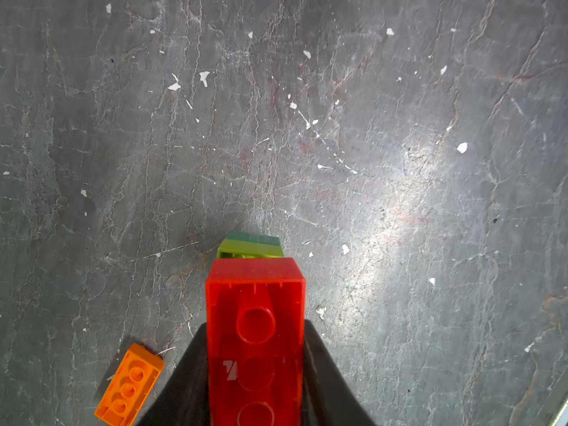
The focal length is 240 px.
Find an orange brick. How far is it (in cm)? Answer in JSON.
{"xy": [139, 370], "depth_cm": 19.9}
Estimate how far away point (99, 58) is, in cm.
18.7
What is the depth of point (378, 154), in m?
0.18
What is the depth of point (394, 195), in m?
0.18
